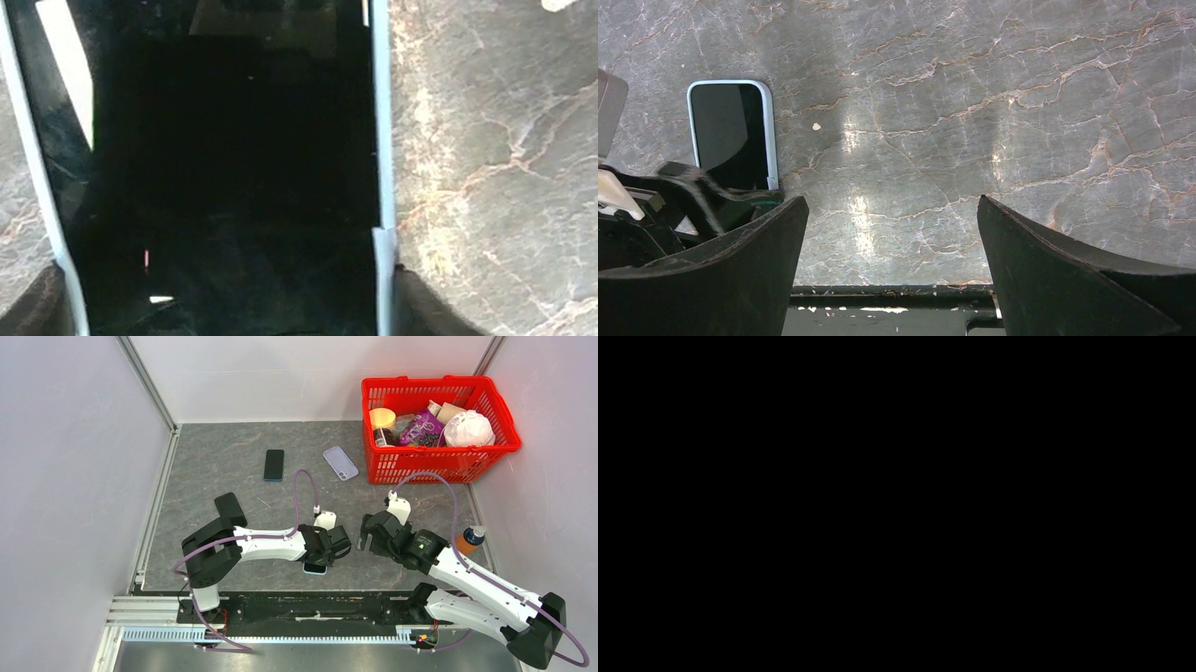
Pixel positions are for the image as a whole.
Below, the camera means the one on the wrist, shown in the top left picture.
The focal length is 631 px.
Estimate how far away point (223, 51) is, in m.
0.127
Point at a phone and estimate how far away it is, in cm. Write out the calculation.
Pixel: (205, 118)
Endpoints: (30, 172), (392, 161)
Size in the image = sqrt((392 - 30)^2 + (172 - 161)^2) = 362 px
True size: about 7.9 cm
Distance from the camera = focal length * true size / size in the image = 631 * 7.9 / 362 = 13.8 cm
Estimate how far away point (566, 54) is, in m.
0.134
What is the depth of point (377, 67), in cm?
13.0
